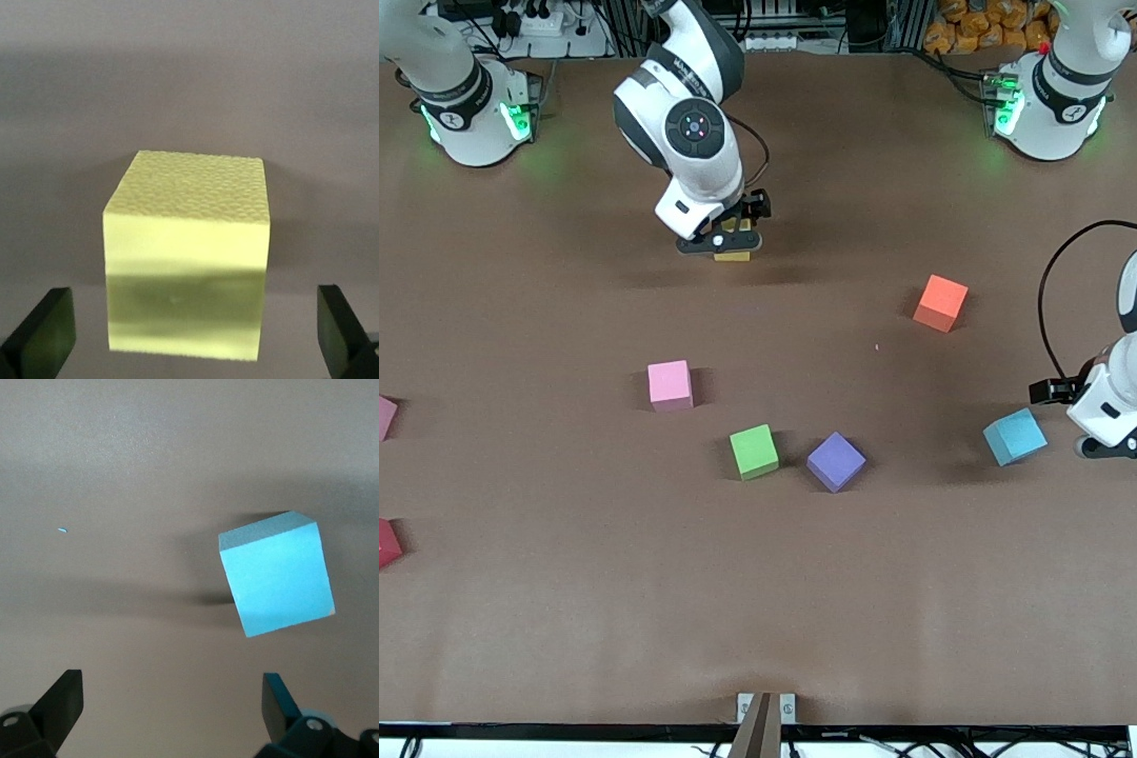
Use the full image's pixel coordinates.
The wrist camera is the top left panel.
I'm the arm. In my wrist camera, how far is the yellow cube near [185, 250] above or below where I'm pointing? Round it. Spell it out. Up three centimetres.
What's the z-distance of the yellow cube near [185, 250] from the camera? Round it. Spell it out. Thirteen centimetres.
